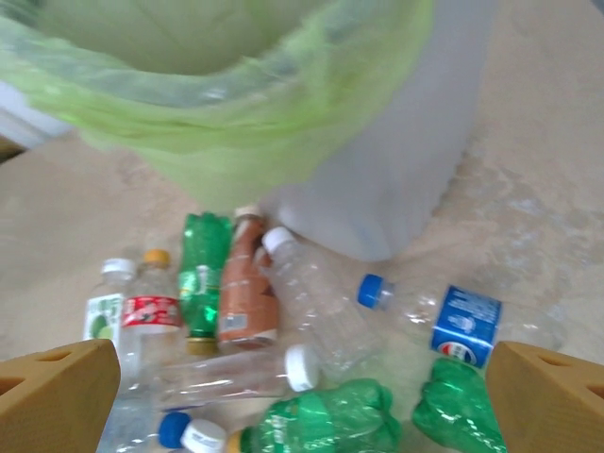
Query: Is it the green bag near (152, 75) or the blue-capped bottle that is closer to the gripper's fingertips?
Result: The green bag
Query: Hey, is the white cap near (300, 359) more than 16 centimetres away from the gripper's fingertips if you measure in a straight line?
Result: Yep
